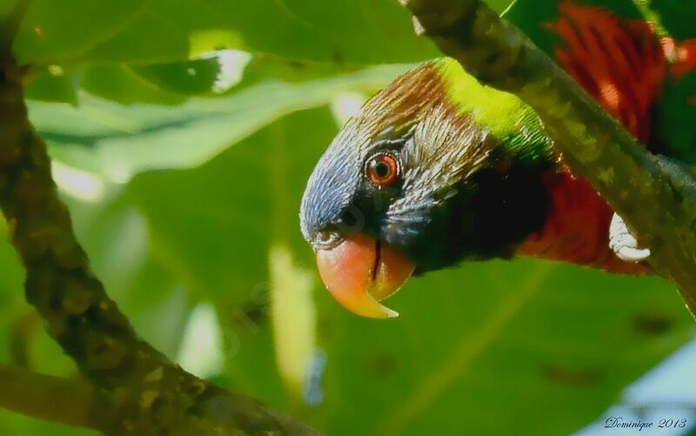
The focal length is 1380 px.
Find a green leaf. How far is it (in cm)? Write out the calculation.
Location: (178, 125)
Endpoints: (50, 149), (403, 70)
Apparent size = √((403 - 50)² + (149 - 70)²) = 362 px
Actual size ≈ 8.5 cm
Depth = focal length × actual size / apparent size = 1380 × 8.5 / 362 = 32.4 cm
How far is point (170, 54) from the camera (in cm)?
29.0
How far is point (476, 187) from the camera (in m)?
0.357
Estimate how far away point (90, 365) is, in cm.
24.7
